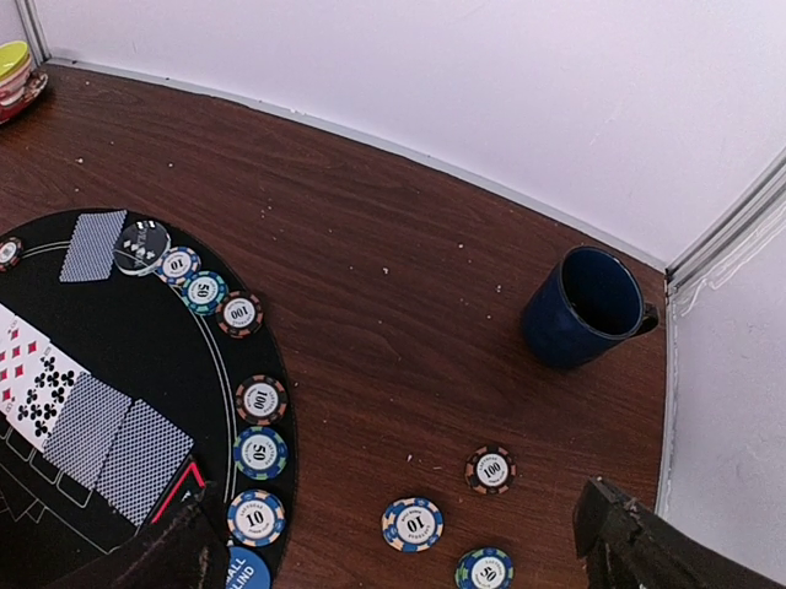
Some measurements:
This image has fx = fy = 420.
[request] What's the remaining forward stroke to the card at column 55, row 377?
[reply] Around 15.4cm to go.
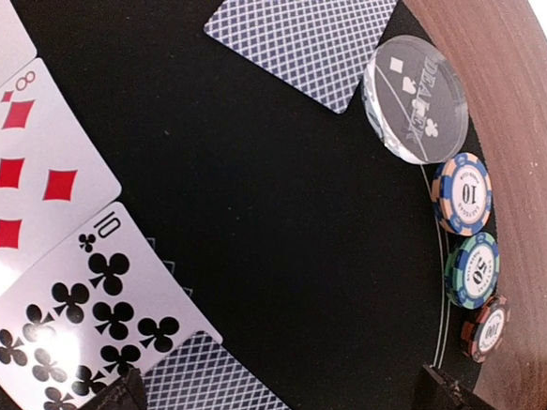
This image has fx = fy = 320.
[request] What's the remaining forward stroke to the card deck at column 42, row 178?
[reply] Around 2.0cm to go.
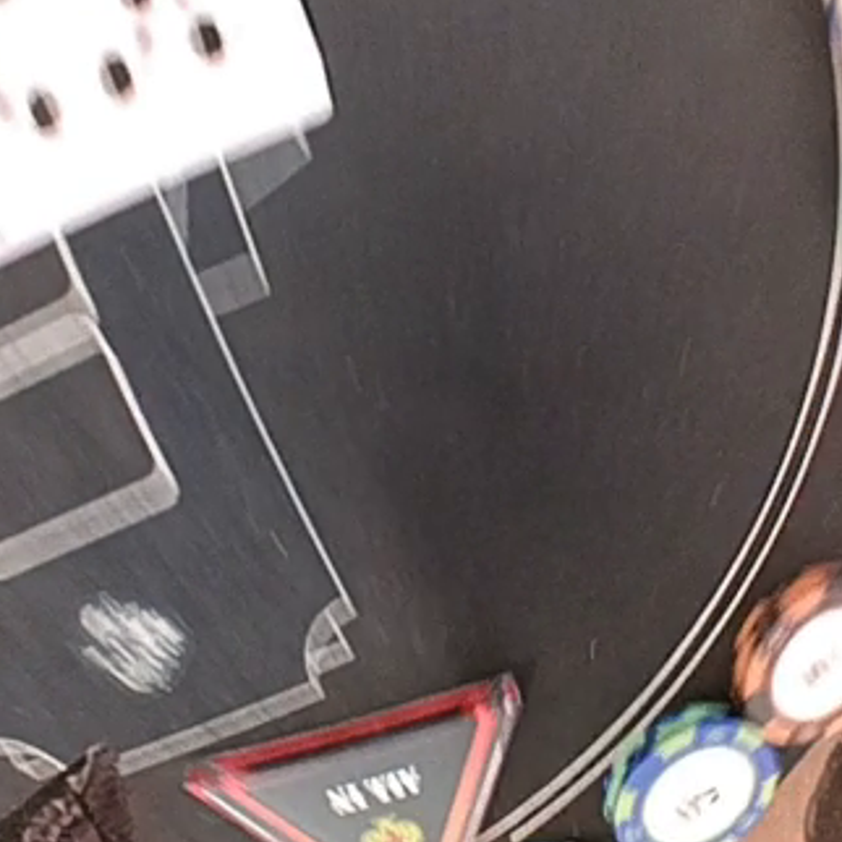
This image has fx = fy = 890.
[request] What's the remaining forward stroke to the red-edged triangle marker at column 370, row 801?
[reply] Around 5.2cm to go.
